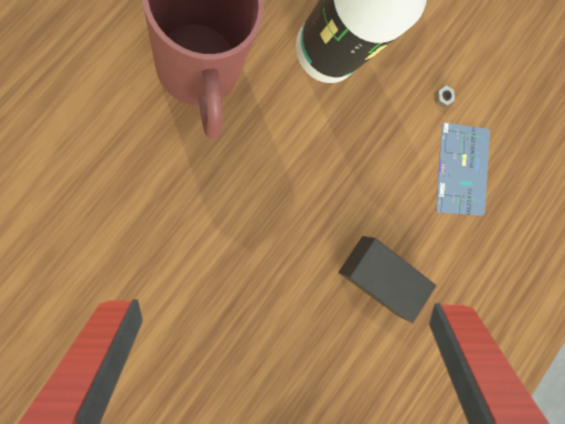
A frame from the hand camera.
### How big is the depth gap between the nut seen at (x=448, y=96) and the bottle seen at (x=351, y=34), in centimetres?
11.5 cm

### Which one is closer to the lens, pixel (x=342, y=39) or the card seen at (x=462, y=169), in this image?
Pixel (x=342, y=39)

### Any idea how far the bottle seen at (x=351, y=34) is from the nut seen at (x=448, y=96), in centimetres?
16.1 cm

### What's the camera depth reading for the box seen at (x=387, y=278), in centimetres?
34.6 cm

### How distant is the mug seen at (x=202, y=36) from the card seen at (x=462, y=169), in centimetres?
26.9 cm

